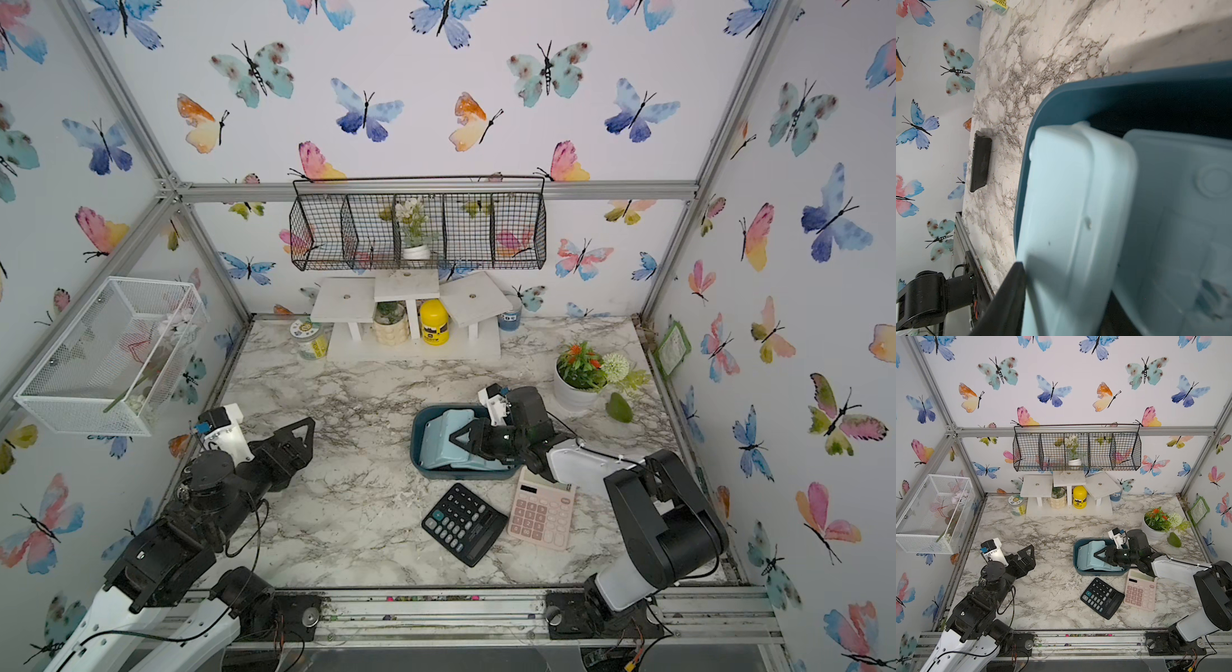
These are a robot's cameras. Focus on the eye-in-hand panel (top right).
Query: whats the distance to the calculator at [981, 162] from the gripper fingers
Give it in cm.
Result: About 36.5 cm from the calculator at [981, 162].
